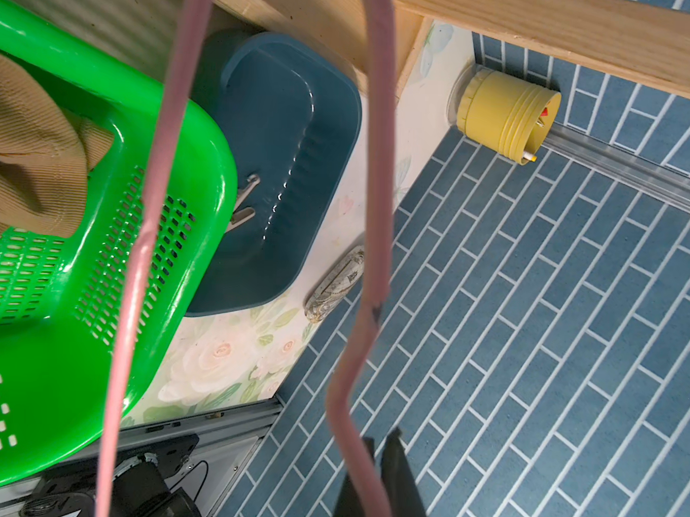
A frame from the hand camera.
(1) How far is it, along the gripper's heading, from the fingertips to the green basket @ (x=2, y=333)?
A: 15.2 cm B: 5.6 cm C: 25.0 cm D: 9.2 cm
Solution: A
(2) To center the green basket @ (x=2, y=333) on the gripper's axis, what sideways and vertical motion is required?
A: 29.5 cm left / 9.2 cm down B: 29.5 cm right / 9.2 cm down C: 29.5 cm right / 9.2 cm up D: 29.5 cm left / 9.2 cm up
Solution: A
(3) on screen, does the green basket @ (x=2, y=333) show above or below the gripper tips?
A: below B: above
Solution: B
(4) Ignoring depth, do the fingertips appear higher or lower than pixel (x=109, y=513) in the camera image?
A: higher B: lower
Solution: A
